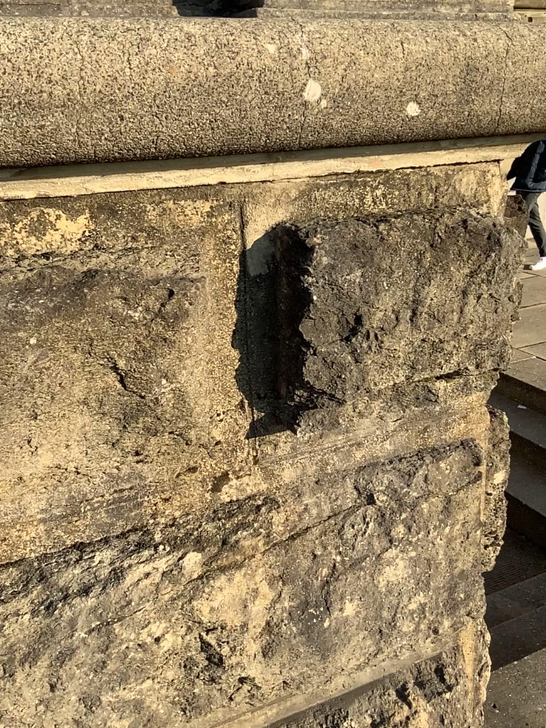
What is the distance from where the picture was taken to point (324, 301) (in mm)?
952

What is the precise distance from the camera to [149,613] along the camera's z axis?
0.99m

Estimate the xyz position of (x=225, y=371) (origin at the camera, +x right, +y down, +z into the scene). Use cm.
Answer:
(-7, 1, 103)

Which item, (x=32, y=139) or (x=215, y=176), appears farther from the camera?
(x=215, y=176)

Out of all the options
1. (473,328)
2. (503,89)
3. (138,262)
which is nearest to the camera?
(138,262)

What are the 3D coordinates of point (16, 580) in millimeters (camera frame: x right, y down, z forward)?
(-341, 288, 950)

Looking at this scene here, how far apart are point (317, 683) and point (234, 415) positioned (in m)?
0.50

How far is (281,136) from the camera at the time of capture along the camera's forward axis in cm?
82

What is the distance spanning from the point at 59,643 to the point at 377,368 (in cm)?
57

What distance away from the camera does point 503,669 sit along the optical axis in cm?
223

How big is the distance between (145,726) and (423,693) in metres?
0.55

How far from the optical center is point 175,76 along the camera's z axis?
0.73 meters

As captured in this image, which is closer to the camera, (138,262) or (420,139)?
(138,262)

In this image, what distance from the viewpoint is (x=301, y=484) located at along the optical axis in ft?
3.72

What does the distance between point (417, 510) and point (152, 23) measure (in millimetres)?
862

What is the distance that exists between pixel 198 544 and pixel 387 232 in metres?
0.52

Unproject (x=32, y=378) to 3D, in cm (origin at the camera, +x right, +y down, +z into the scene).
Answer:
(-27, 2, 78)

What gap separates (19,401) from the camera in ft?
2.60

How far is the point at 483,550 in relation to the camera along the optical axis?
1.44 m

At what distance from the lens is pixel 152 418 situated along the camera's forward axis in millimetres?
926

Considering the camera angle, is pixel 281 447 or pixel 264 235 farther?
pixel 281 447

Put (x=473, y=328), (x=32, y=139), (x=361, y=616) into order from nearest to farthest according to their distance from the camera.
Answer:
(x=32, y=139) → (x=473, y=328) → (x=361, y=616)

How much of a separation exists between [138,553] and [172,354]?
316 mm
